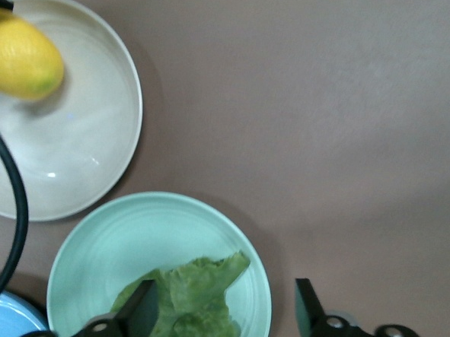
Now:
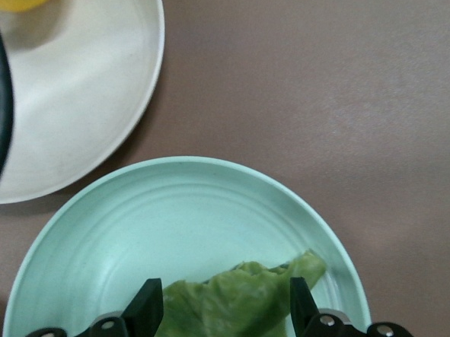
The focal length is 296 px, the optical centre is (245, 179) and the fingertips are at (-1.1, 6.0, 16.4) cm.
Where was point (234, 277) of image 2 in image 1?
[188, 269]
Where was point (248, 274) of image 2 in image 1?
[196, 266]
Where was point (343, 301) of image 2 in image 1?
[258, 283]
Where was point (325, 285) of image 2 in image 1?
[249, 273]
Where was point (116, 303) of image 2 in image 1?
[116, 282]
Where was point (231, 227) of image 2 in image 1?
[190, 234]
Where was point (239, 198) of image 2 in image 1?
[195, 217]
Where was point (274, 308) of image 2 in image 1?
[215, 286]
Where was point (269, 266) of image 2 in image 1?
[214, 259]
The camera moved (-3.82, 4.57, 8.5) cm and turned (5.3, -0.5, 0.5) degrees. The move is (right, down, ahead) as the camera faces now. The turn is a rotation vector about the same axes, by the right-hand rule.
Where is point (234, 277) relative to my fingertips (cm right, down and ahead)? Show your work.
Match in image 1: (188, 269)
Lens distortion: small
Corrected for the turn = (188, 269) rotated by (-5.3, 0.5, -0.5) degrees = (190, 300)
Disparity in x = 190 - 234 = -44 px
Pixels from centre = 190 - 245 = -55 px
Depth = (focal length * move right - pixels from centre * move ahead) / disparity = (296 * (-3.82) - (-55) * 8.5) / (-44) = (-1130.72 - (-467.5)) / (-44) = -663.22 / (-44) = 15.1 cm
Right of the camera = (x - centre x) * depth / focal length = (234 - 245) * 15.1 / 296 = -0.6 cm
Down from the camera = (y - centre y) * depth / focal length = (277 - 179) * 15.1 / 296 = 5.0 cm
From the fingertips = (right, down, depth) - fingertips = (-0.6, 5.0, 15.1) - (-1.1, 6.0, 16.4) = (0.5, -1.0, -1.3) cm
Would closing now pinch that exact spot? maybe
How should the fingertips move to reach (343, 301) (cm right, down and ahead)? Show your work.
Match in image 1: (258, 283)
Lens distortion: small
Corrected for the turn = (258, 283) rotated by (-5.3, 0.5, -0.5) degrees = (262, 315)
Disparity in x = 262 - 343 = -81 px
Pixels from centre = 262 - 245 = 17 px
Depth = (focal length * move right - pixels from centre * move ahead) / disparity = (296 * (-3.82) - 17 * 8.5) / (-81) = (-1130.72 - 144.5) / (-81) = -1275.22 / (-81) = 15.7 cm
Right of the camera = (x - centre x) * depth / focal length = (343 - 245) * 15.7 / 296 = 5.2 cm
Down from the camera = (y - centre y) * depth / focal length = (301 - 179) * 15.7 / 296 = 6.5 cm
From the fingertips = (right, down, depth) - fingertips = (5.2, 6.5, 15.7) - (-1.1, 6.0, 16.4) = (6.3, 0.5, -0.7) cm
Would closing now pinch that exact spot? no
